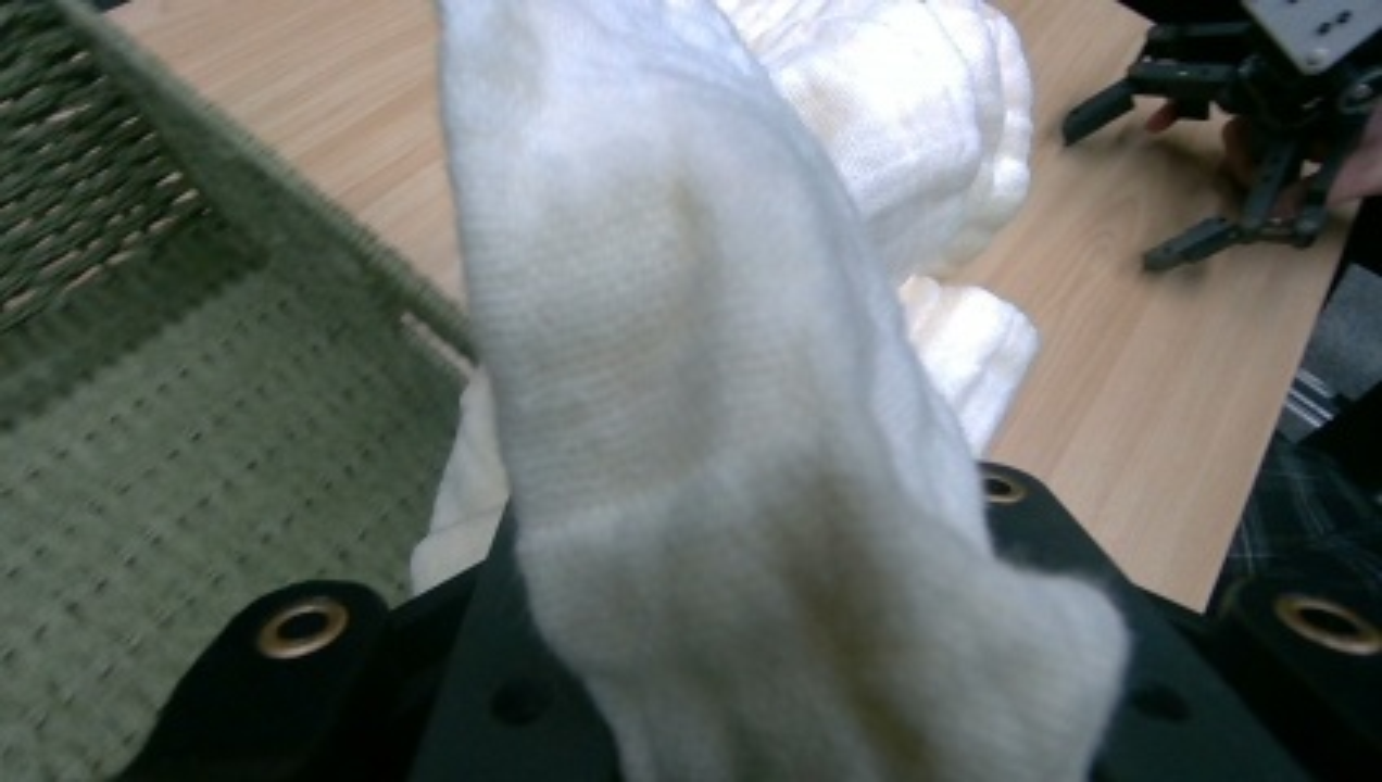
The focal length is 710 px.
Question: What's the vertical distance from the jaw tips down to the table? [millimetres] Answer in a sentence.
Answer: The drop is 184 mm.

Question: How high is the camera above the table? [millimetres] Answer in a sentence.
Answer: It's 281 mm up.

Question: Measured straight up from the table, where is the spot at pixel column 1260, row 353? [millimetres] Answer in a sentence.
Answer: It's 0 mm up.

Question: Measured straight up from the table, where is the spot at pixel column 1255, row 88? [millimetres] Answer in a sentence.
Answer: It's 83 mm up.

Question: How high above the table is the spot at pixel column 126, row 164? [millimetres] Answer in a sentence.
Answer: Its height is 48 mm.

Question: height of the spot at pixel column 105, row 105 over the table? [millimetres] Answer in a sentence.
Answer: It's 73 mm up.

